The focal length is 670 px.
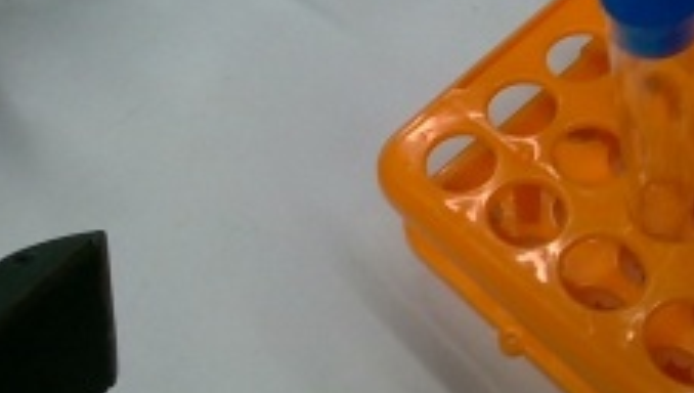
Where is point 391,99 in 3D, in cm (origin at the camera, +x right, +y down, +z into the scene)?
(1.7, -3.6, 24.9)

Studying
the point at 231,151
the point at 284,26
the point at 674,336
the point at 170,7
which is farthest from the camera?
the point at 170,7

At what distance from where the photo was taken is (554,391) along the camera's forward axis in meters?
0.18

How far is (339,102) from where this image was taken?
0.26 meters

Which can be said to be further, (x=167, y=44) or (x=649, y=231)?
(x=167, y=44)

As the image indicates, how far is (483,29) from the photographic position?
0.840 feet

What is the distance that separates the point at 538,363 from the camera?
0.17m

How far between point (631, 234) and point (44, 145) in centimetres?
23.9

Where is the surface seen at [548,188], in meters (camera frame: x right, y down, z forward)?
(0.048, -0.002, 0.158)

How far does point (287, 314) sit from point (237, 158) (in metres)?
0.07

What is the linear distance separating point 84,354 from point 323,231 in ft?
0.48

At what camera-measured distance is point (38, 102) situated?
11.87 inches

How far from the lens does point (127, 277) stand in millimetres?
238

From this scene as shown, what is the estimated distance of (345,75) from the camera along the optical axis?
262 mm

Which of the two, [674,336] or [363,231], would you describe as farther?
[363,231]

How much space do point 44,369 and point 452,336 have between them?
138 mm

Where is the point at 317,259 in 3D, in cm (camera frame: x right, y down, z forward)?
(-0.9, 2.1, 22.1)

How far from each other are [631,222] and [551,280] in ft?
0.07

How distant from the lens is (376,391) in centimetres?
19.2

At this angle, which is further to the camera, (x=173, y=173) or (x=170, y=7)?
(x=170, y=7)

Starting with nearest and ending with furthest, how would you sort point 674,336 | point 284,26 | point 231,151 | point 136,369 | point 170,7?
1. point 674,336
2. point 136,369
3. point 231,151
4. point 284,26
5. point 170,7

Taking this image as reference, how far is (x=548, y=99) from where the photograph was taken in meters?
0.17

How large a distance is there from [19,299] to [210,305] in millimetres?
153
